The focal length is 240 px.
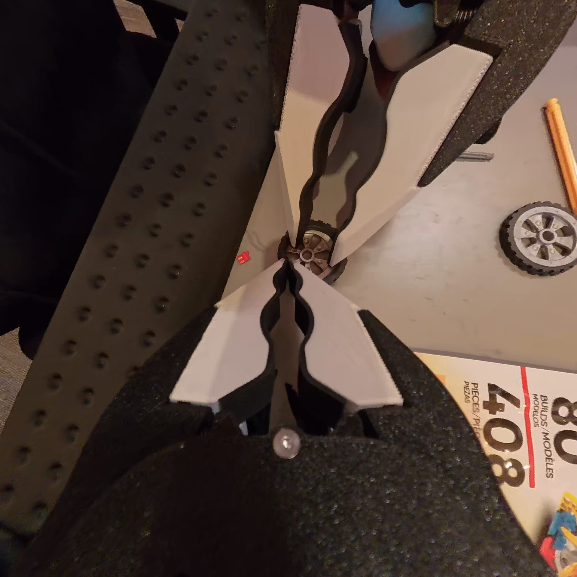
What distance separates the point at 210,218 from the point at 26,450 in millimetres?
175

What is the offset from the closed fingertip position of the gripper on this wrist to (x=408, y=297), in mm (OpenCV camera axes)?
(76, 21, 3)

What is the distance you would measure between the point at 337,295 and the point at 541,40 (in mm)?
96

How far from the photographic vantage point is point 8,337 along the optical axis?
1067mm

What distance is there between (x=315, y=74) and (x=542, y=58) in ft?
0.231

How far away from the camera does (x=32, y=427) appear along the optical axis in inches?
5.67

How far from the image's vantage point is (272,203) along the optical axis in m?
0.176

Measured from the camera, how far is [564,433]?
12.8cm

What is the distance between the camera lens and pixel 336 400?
0.066 metres

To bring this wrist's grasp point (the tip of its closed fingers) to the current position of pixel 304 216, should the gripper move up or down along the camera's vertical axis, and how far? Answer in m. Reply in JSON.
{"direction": "up", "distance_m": 0.026}

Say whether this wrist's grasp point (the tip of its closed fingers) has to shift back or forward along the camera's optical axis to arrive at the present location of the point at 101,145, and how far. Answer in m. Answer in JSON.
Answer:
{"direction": "forward", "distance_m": 0.024}

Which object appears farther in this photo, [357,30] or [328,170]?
[328,170]

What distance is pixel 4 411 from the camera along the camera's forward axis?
101.9 cm

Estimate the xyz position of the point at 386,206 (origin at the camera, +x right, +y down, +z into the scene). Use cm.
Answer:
(4.4, -3.7, 11.0)

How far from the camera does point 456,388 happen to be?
134 mm

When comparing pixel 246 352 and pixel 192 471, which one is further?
pixel 246 352

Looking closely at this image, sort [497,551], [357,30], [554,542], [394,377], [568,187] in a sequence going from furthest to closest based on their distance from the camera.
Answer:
[568,187] → [554,542] → [357,30] → [394,377] → [497,551]

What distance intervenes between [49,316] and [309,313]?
259 millimetres

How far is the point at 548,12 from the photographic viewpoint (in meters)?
0.066

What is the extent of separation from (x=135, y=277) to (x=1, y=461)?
0.130 metres

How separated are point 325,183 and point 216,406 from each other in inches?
6.31

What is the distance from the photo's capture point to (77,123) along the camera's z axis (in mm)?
160

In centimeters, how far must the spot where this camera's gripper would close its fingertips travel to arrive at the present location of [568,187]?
18.5

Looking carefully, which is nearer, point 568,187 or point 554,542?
point 554,542

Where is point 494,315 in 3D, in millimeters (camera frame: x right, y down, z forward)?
(126, 17, 148)

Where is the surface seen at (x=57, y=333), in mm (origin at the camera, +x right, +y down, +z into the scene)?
(-146, 28, 153)

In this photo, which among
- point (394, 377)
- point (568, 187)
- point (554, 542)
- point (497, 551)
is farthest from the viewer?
point (568, 187)
